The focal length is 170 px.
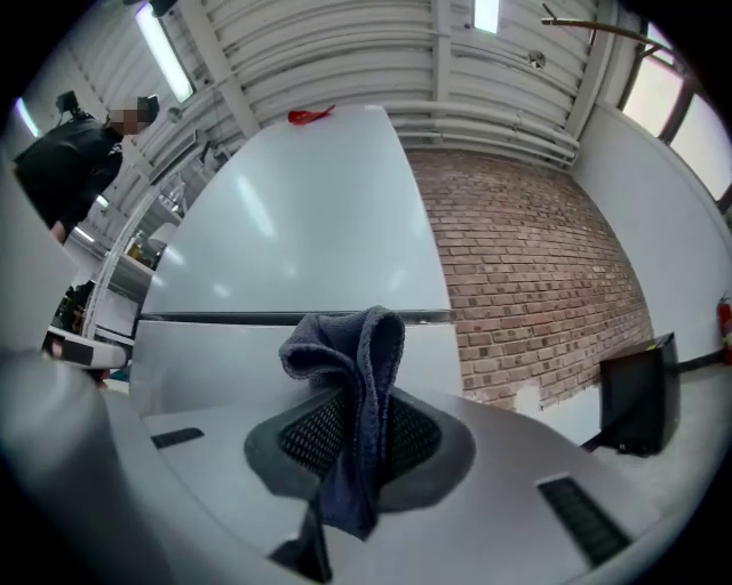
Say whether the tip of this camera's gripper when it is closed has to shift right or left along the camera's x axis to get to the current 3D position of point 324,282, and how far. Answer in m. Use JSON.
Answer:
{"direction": "left", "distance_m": 0.030}

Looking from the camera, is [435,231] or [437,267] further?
[435,231]

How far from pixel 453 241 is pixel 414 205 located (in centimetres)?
83.7

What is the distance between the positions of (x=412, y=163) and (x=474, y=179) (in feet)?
1.748

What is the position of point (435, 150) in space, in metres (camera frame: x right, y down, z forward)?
(0.699, -1.435, 1.345)

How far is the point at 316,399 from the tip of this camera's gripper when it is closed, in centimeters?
3.2

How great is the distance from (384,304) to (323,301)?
0.054m

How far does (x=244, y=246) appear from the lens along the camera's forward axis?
19.0 centimetres

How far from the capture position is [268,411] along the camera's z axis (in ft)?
0.378

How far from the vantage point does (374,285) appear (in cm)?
15.3

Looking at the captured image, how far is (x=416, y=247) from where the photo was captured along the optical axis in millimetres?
168

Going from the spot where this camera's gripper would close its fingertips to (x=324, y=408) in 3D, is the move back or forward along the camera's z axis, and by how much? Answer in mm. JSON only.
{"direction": "back", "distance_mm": 30}

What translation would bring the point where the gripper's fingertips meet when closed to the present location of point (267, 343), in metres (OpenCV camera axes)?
(-0.078, -0.011, 0.031)

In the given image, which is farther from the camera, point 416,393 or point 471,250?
point 471,250

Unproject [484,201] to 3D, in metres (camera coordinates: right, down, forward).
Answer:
(0.844, -0.660, 0.989)

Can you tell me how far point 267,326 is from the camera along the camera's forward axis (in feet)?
0.475

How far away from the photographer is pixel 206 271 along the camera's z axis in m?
0.182

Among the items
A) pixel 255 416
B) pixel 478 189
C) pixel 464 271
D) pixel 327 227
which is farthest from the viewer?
pixel 478 189

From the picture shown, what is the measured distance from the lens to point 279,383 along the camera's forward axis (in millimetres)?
124

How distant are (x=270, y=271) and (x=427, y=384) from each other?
179 millimetres

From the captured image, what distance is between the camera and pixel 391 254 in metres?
0.166

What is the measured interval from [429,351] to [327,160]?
13.33 inches

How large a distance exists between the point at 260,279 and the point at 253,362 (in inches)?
3.29

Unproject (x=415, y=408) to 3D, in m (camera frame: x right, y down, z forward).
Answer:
(0.024, 0.053, 0.071)

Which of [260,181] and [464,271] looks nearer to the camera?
[260,181]

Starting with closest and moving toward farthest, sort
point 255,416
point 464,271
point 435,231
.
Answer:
point 255,416 → point 464,271 → point 435,231

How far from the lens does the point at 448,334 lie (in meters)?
0.131
